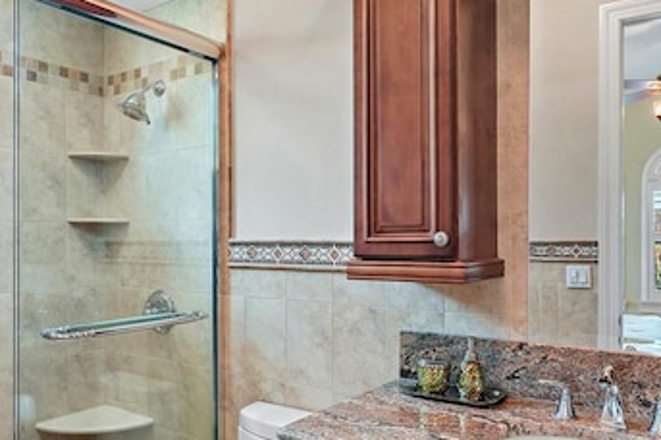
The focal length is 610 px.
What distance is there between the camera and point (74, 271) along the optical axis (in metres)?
1.94

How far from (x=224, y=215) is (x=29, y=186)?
718 millimetres

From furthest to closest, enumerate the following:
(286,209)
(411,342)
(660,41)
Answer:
(286,209) → (411,342) → (660,41)

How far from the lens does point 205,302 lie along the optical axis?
232 cm

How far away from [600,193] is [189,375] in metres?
1.57

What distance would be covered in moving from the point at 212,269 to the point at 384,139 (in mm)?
1007

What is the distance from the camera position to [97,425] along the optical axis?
2056 mm

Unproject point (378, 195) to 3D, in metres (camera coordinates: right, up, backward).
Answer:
(0.13, 0.06, -1.67)

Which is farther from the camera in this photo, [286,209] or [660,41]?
[286,209]

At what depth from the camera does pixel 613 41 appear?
5.24 ft

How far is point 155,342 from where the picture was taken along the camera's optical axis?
221 cm

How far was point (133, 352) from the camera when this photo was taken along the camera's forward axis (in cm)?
216

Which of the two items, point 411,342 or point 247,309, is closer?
point 411,342

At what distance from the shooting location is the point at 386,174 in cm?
165

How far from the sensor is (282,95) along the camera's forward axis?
222cm

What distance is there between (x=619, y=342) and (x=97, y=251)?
161 cm

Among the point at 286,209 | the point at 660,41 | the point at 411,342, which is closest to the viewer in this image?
the point at 660,41

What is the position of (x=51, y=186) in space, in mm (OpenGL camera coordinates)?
(-910, 108, -1938)

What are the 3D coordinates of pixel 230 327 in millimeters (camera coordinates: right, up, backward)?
(-394, -418, -2326)

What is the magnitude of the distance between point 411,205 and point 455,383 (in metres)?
0.55

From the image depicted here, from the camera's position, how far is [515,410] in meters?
1.57

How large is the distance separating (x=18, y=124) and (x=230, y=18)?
90cm
